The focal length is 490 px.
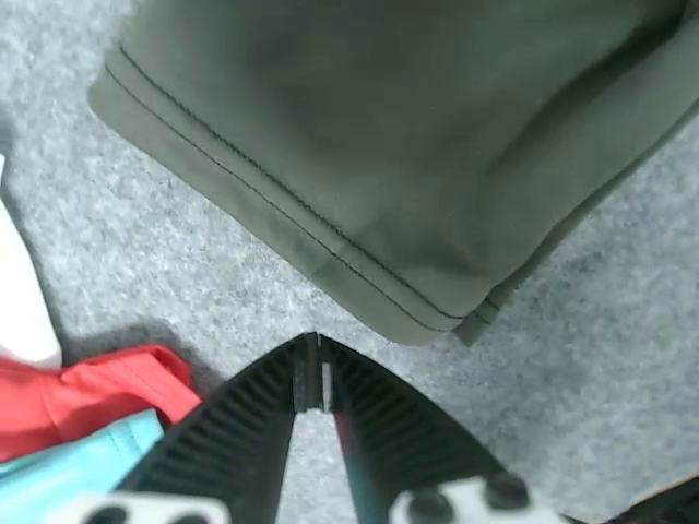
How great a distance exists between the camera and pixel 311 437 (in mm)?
217

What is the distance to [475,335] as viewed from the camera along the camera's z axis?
0.185m

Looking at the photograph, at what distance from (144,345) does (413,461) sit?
13.3cm

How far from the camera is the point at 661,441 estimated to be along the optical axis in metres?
0.222

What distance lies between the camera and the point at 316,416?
21.3cm

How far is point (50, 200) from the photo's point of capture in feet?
0.560

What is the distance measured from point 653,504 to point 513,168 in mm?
187

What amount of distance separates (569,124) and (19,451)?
22.5 centimetres

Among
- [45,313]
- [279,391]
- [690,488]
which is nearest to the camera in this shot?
[279,391]

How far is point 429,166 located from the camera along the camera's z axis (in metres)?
0.167

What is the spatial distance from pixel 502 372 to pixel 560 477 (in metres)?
0.065

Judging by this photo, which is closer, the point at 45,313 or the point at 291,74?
the point at 291,74

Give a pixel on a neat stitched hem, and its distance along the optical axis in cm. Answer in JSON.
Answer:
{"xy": [283, 213], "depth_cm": 17.4}

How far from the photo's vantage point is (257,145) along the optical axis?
0.163 m

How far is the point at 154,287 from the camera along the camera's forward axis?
0.187m

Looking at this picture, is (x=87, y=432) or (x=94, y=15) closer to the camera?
(x=94, y=15)

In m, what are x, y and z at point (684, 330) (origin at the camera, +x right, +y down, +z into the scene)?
(0.136, 0.027, 0.200)

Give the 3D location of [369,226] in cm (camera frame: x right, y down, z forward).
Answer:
(0.8, -1.3, 17.5)
